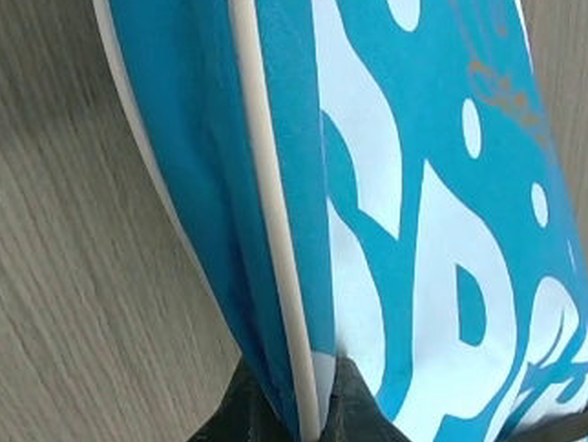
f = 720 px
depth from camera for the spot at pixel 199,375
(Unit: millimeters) 303 millimeters.
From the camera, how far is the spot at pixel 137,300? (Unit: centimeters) 26.6 centimeters.
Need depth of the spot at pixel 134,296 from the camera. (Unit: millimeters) 265 millimeters.
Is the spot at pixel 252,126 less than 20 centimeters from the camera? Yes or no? Yes.
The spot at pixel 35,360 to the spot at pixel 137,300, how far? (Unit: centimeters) 4.1 centimeters.
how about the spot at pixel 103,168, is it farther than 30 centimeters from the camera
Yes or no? No.
